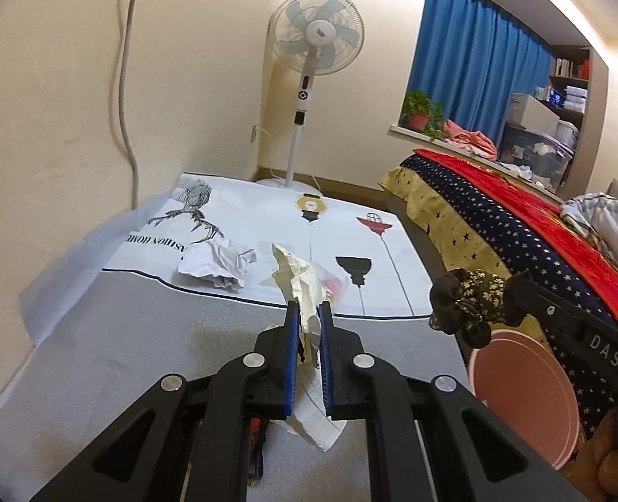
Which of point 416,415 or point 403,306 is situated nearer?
point 416,415

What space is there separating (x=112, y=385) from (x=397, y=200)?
115.0 cm

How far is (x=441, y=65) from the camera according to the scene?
1663 millimetres

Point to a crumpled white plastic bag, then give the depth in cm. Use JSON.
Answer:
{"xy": [306, 288], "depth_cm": 12.8}

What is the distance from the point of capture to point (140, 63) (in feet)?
0.812

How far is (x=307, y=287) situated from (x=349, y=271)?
263mm

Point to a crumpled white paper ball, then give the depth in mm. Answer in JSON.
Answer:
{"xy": [218, 265], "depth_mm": 318}

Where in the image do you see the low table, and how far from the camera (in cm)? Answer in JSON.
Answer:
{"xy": [137, 350], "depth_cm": 20.6}

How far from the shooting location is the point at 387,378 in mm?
71

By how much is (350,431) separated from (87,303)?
1.016 feet

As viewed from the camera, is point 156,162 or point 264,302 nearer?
point 264,302

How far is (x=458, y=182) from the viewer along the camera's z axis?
69.8 centimetres

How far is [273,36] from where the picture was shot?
90.4cm

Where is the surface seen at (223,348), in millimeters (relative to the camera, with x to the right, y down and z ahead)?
(-83, 95, 239)

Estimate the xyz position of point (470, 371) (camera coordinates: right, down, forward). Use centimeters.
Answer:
(19.4, 14.7, 25.4)

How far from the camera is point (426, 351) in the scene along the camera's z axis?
0.273 meters

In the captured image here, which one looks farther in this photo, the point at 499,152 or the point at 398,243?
the point at 499,152

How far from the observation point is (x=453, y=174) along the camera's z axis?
749 mm

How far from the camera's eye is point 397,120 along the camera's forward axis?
55.77 inches

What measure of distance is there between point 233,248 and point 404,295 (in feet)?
0.791
